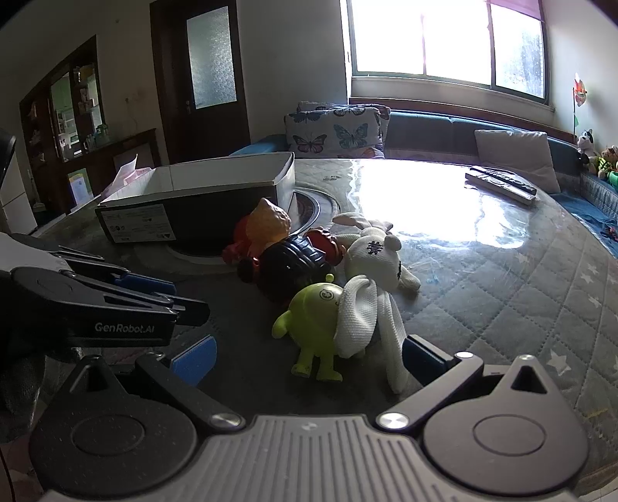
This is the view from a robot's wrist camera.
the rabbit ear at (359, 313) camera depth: 6.6 in
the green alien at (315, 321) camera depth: 6.8 in
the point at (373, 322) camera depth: 6.7 in
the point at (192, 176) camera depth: 19.7 in
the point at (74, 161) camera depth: 67.9 in
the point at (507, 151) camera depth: 56.9 in
